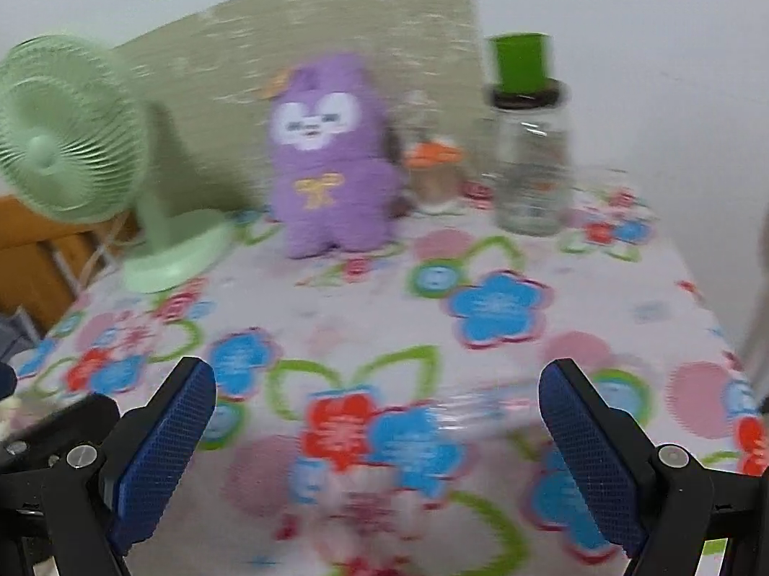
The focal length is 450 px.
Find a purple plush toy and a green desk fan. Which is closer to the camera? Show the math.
Purple plush toy: at (333, 192), depth ~ 43.5 cm
Green desk fan: at (64, 114), depth ~ 32.7 cm
Comparison: 32.7 < 43.5
Answer: green desk fan
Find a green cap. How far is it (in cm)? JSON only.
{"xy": [521, 55], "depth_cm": 33.6}
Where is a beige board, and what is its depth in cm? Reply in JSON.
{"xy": [205, 68], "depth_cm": 51.8}
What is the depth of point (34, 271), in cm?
75.9
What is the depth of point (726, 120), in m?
0.43
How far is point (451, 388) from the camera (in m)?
0.29
